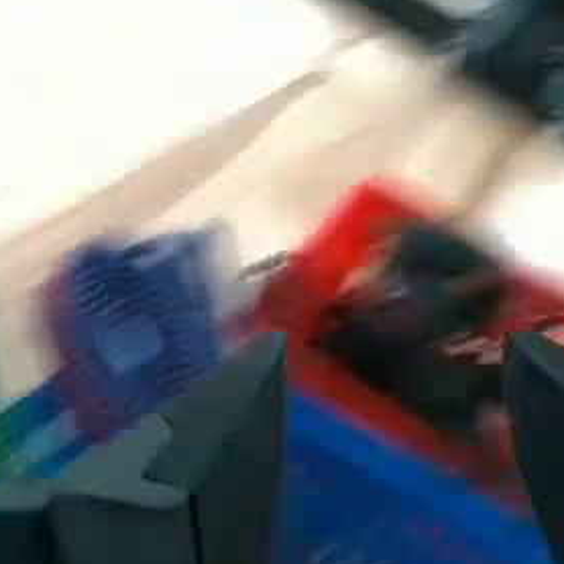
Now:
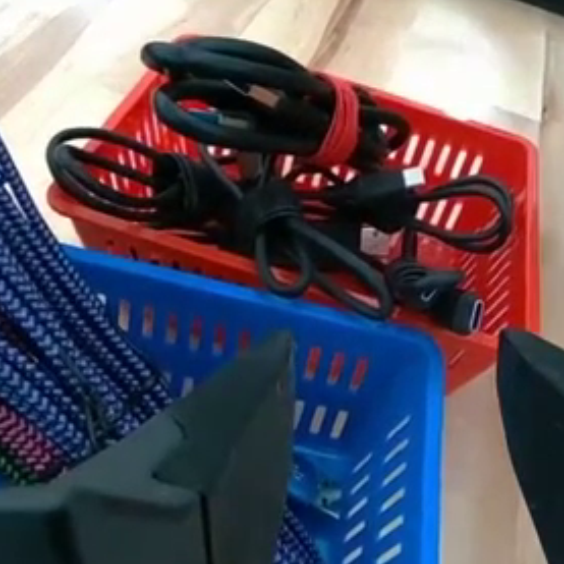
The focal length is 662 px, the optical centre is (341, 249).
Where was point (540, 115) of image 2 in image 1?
out of view
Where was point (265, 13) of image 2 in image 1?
[421, 150]
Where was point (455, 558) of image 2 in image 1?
out of view
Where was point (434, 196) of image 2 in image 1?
out of view
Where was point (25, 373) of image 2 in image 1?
hidden
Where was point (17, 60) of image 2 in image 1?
[193, 151]
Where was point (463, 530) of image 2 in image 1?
out of view
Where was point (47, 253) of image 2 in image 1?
hidden
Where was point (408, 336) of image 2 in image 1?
hidden
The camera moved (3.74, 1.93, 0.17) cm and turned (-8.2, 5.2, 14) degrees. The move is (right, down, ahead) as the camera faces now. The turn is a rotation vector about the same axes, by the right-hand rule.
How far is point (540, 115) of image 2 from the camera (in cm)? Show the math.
In image 1: out of view, so can't triangulate
Depth by eye ≈ 40.3 cm
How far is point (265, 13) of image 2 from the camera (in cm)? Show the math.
In image 1: (421, 150)
Lens distortion: small
Corrected for the turn = (421, 150) rotated by (8.2, -5.2, -14) degrees = (324, 42)
Disparity in x = 324 - 265 = 59 px
Pixels from centre = 324 - 341 = -17 px
Depth = (focal length * move right - pixels from centre * move ahead) / disparity = (662 * 3.74 - (-17) * 0.17) / 59 = (2475.88 - (-2.89)) / 59 = 2478.77 / 59 = 42.0 cm
